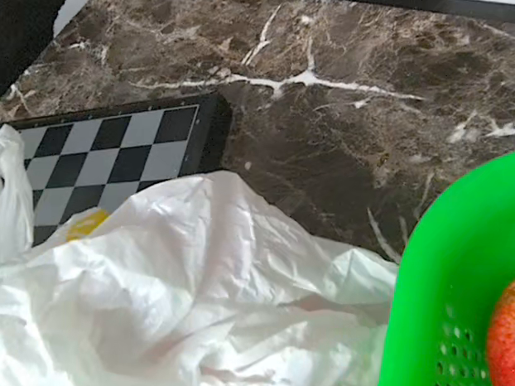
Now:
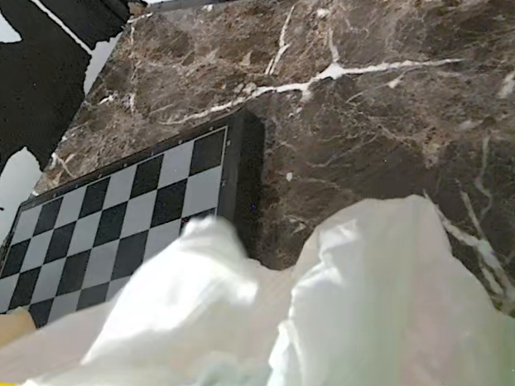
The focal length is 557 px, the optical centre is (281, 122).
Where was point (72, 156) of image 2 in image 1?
[32, 93]
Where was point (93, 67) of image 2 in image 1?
[67, 8]
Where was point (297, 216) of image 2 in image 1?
hidden
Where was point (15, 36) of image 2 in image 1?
out of view
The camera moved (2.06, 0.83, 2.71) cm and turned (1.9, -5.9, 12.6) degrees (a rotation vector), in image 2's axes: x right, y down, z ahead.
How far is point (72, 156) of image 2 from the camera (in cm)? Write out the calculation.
In image 1: (32, 93)
Lens distortion: small
Corrected for the turn = (32, 93) rotated by (-1.9, 5.9, -12.6) degrees = (99, 159)
Parallax in x = 99 - 72 = 27 px
Pixels from centre = 99 - 281 = -182 px
Depth = (focal length * move right - pixels from centre * move ahead) / parallax = (557 * 2.06 - (-182) * 2.71) / 27 = (1147.42 - (-493.22)) / 27 = 1640.64 / 27 = 60.8 cm
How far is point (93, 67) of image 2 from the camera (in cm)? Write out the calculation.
In image 1: (67, 8)
Lens distortion: small, but non-square pixels can throw off triangulation
Estimated depth ~ 72.1 cm
